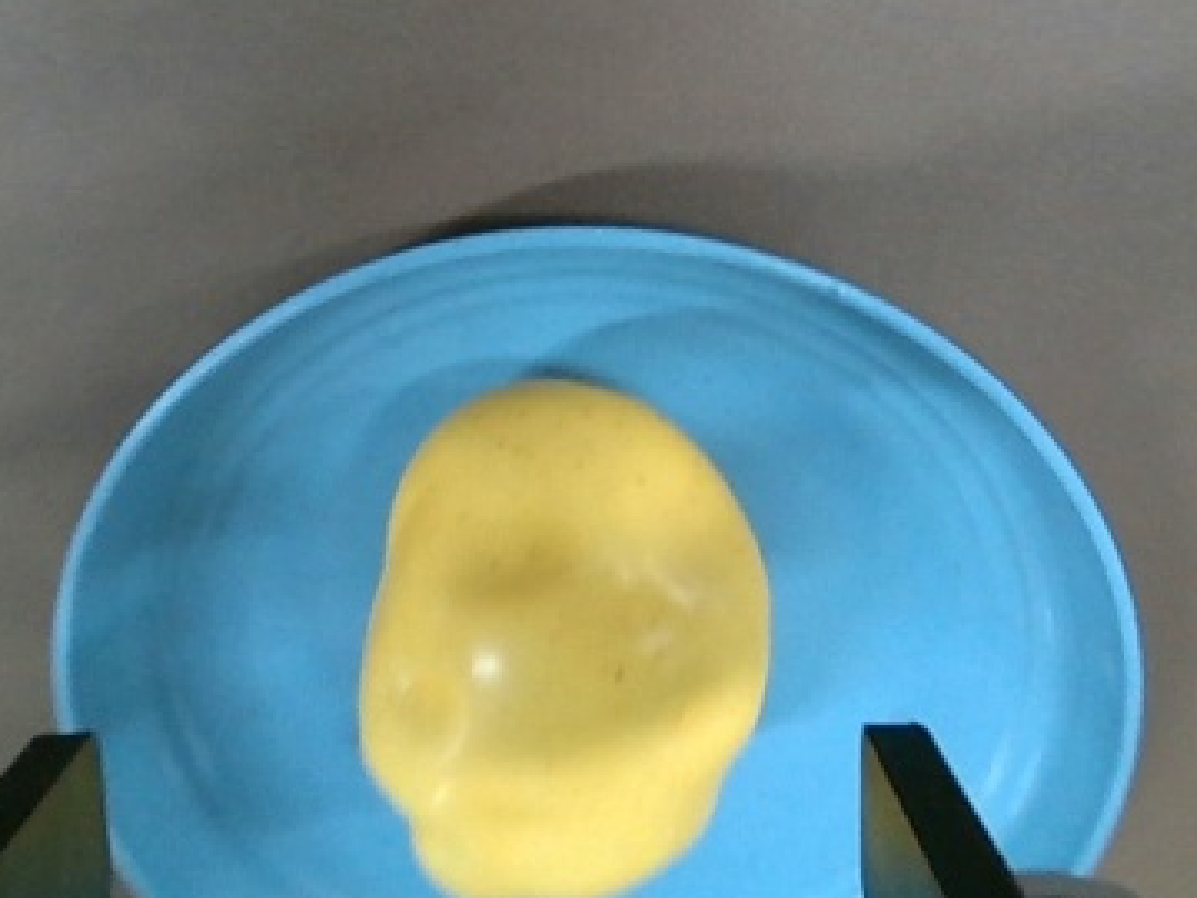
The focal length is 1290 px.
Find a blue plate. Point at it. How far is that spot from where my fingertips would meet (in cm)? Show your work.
Where the fingertips would meet: at (485, 756), depth ≈ 16.4 cm
Blue plate: at (949, 590), depth ≈ 24.2 cm
Forward = object depth - fingertip depth = 24.2 - 16.4 = 7.8 cm
Right of the fingertips ≈ 8.2 cm
Down from the fingertips ≈ -0.3 cm
Total distance = sqrt(forward^2 + right^2 + down^2) = sqrt(7.8^2 + 8.2^2 + (-0.3)^2) = 11.3 cm
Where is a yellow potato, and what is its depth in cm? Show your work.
Position in the image: (566, 663)
Opposite edges: (375, 618), (762, 682)
Size in pixels = sqrt((762 - 375)^2 + (682 - 618)^2) = 392 px
Actual size ≈ 6.3 cm
Distance = focal length * actual size / size in pixels = 1290 * 6.3 / 392 = 20.7 cm
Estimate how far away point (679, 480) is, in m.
0.214
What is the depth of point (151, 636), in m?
0.251
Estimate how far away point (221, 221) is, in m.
0.237
